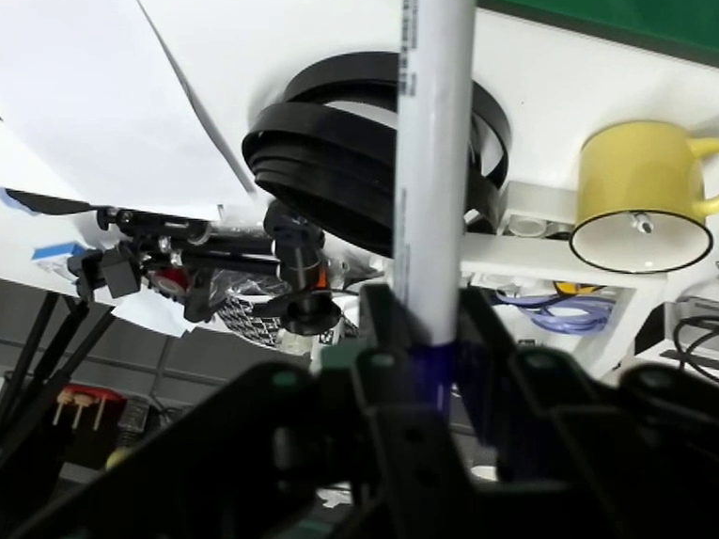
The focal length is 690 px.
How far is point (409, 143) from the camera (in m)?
0.145
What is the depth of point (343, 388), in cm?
12.6
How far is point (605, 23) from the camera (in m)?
0.416
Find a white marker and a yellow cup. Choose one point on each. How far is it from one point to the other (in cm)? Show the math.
White marker: pixel (443, 1), depth ≈ 13.2 cm
Yellow cup: pixel (656, 224), depth ≈ 49.4 cm
Offset in the image plane ≈ 22.8 cm
Depth offset = 49.4 - 13.2 = 36.2 cm
Straight-line distance = sqrt(offset in the image plane^2 + depth offset^2) = sqrt(22.8^2 + 36.2^2) = 42.8 cm
